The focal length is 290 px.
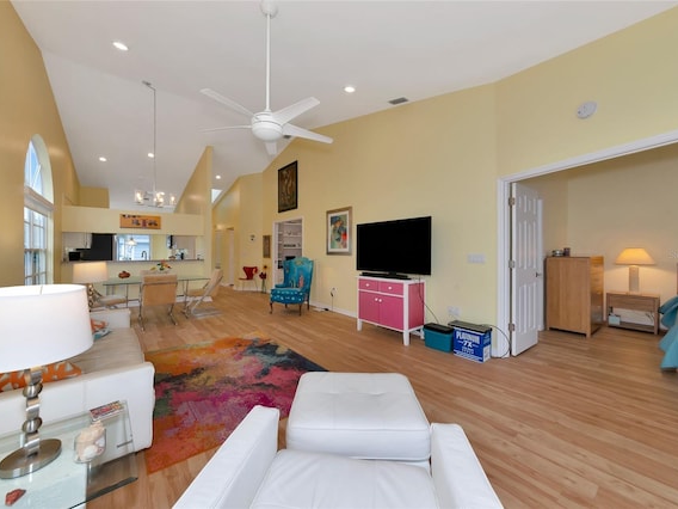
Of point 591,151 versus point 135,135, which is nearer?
point 591,151

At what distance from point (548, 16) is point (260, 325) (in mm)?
4849

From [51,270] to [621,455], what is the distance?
6.85 meters

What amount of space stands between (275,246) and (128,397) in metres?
6.02

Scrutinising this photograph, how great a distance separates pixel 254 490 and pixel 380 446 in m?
0.64

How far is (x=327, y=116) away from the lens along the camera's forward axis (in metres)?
4.84

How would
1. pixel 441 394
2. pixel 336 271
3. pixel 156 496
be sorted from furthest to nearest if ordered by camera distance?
pixel 336 271 > pixel 441 394 > pixel 156 496

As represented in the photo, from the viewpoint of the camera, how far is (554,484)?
158 cm

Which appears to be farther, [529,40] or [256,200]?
[256,200]

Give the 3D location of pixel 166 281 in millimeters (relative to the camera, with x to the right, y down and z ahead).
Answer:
(-2754, 431, 4441)

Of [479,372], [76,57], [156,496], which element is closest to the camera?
[156,496]

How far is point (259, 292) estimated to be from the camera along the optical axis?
8.03 metres

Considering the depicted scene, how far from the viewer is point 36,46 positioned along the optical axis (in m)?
3.30

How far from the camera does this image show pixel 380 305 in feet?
13.3

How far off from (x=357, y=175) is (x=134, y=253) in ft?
27.6

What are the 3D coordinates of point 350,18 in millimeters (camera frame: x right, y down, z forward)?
(93, -2078, 2527)

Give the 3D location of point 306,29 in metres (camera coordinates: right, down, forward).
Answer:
(-0.32, -2.11, 2.67)

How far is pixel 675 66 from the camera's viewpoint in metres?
2.25

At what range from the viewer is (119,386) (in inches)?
62.2

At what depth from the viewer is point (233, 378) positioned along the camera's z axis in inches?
107

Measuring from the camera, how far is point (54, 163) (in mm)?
4280

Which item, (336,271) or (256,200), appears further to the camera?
(256,200)

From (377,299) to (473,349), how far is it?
1.33 metres
